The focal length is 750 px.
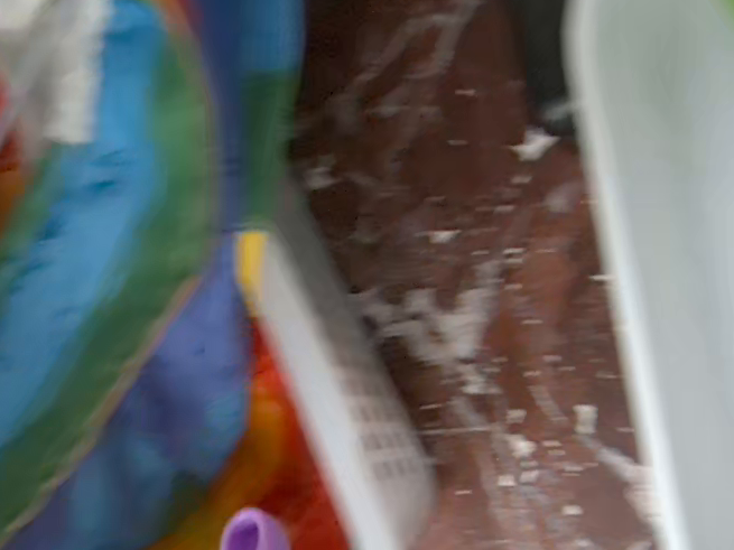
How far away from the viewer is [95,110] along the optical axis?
0.239 metres

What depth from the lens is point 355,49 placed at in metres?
0.353

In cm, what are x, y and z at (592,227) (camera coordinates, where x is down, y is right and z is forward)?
(-1.4, 8.1, 29.3)

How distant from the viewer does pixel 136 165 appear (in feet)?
0.767

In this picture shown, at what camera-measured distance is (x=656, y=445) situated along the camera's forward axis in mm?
212

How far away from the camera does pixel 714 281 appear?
0.262 metres

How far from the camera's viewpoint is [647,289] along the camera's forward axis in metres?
0.223

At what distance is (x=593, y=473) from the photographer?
29.1cm

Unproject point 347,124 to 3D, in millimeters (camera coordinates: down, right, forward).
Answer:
(-62, -11, 354)

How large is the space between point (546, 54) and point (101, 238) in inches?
6.10

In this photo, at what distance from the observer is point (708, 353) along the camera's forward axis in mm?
253

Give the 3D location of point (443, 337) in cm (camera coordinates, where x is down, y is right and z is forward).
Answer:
(2.7, 3.0, 32.6)

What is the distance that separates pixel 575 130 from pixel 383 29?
0.378 ft

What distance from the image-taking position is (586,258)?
294mm
